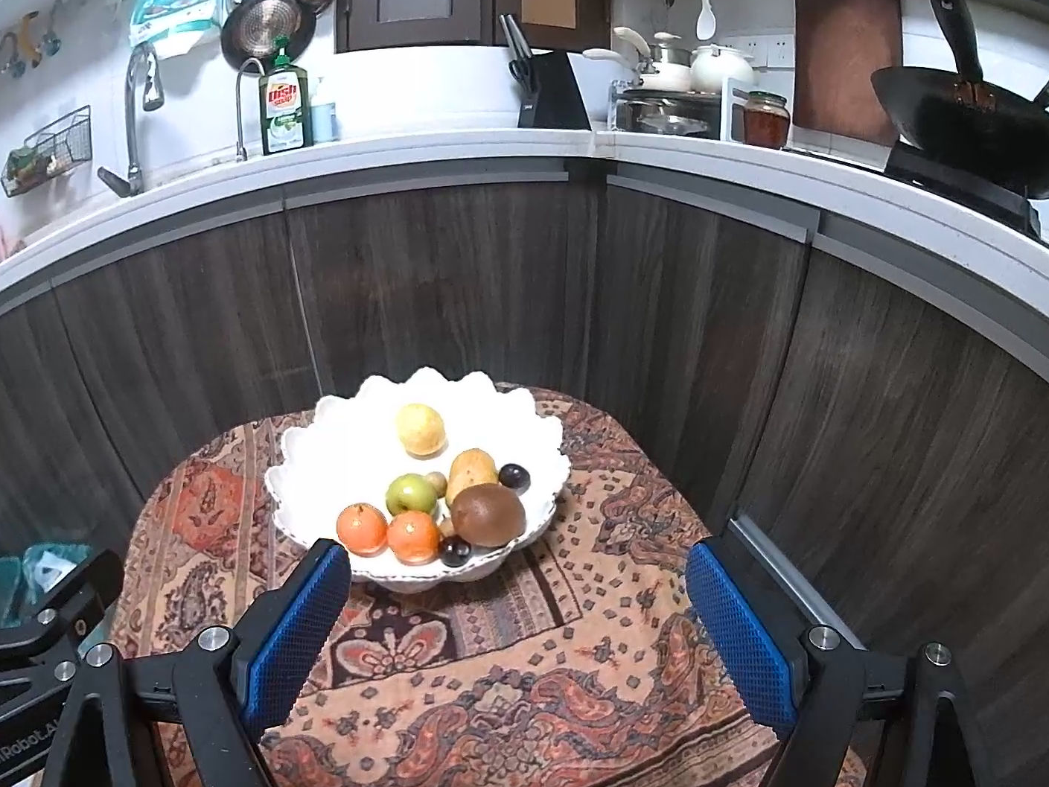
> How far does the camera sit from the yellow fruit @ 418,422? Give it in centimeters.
47.4
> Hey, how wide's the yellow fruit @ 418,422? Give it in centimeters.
5.0
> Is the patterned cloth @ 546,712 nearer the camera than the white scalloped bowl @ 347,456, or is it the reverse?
patterned cloth
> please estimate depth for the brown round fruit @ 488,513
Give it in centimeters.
36.0
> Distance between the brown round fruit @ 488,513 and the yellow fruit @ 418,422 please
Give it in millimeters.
156
